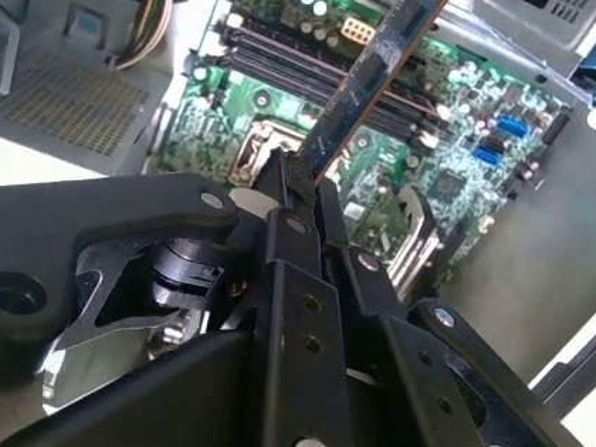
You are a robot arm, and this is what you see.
distance from camera to the stick seen at column 381, row 65? Roughly is fine.
approximately 146 mm
In this image, which is closer: point column 331, row 2 or point column 409, row 39?
point column 409, row 39
i need the depth for point column 305, row 129
Roughly is fine.
approximately 383 mm
Who's closer to the camera, point column 319, row 179 or point column 249, row 92?
point column 319, row 179
Please compute the straight-line distance between point column 305, row 129 and the stick seen at column 381, row 65. Roughly is fine.
approximately 239 mm
If you measured straight from point column 249, row 92 to point column 274, row 0 with a ruler, what would you get? Roughly is fine.
approximately 61 mm
Is point column 274, row 0 more distant from the camera than 700 mm?
no
